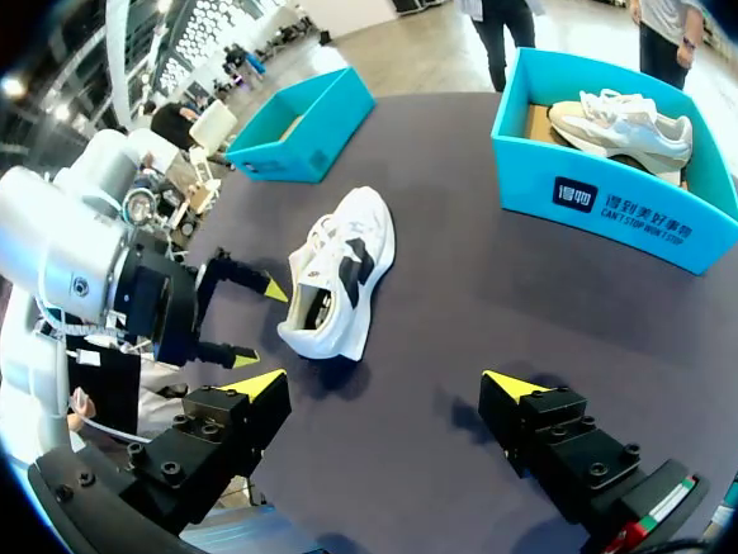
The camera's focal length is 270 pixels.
Query: Say whether the white shoe @ 336,271 is located less than 7.9 inches from the camera that shot this.
Result: No.
Query: distance camera the spot at pixel 453,181
Use inches. Reply in plain English.
Result: The spot at pixel 453,181 lies at roughly 16.5 inches from the camera.
Query: Report the point-to-point distance between the spot at pixel 608,345 and the white shoe @ 336,271. Use inches. Reply in plain English.
Result: The straight-line distance between the spot at pixel 608,345 and the white shoe @ 336,271 is 14.5 inches.
Query: Depth of the spot at pixel 373,264 from the viewer (inches)? Reply in plain English.
Result: The estimated depth of the spot at pixel 373,264 from the camera is 15.5 inches.
Query: What's the depth of the spot at pixel 608,345 in this frame (inches)? Reply in plain English.
Result: The distance between the camera and the spot at pixel 608,345 comes out to 8.8 inches.
Query: Would the spot at pixel 277,102 be farther from the viewpoint than the spot at pixel 321,216?
Result: Yes.
Query: Along the viewing direction, how far away is the spot at pixel 403,57 (inches)? Reply in plain English.
Result: The camera sees the spot at pixel 403,57 at a depth of 94.1 inches.
